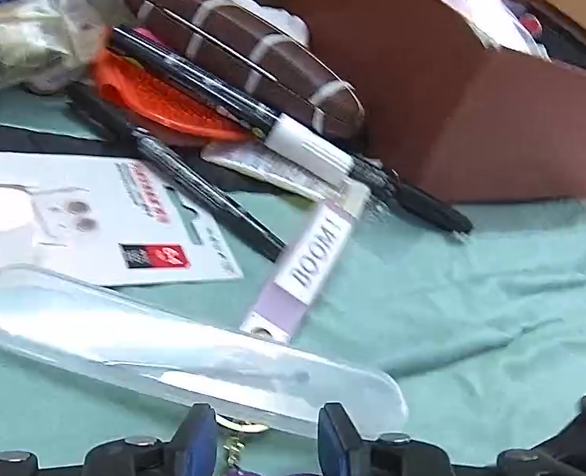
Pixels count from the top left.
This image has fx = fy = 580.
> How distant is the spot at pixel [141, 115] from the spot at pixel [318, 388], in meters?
0.161 meters.
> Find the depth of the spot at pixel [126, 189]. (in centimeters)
23.7 centimeters.
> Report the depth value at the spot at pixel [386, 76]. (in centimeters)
32.1 centimeters.
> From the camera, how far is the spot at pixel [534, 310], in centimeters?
29.1 centimeters.
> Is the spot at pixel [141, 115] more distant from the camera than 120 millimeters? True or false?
True.
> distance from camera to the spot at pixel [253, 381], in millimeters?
173 millimeters.
